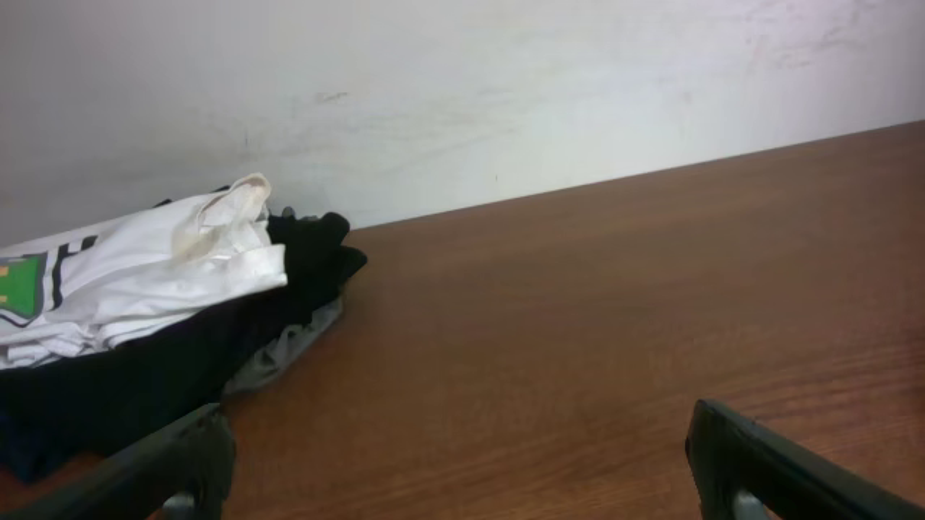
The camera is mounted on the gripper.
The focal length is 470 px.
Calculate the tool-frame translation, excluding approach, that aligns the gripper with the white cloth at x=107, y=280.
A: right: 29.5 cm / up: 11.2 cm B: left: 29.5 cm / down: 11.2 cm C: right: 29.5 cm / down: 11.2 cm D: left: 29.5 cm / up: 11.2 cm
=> B
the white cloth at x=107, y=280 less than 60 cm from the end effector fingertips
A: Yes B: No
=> A
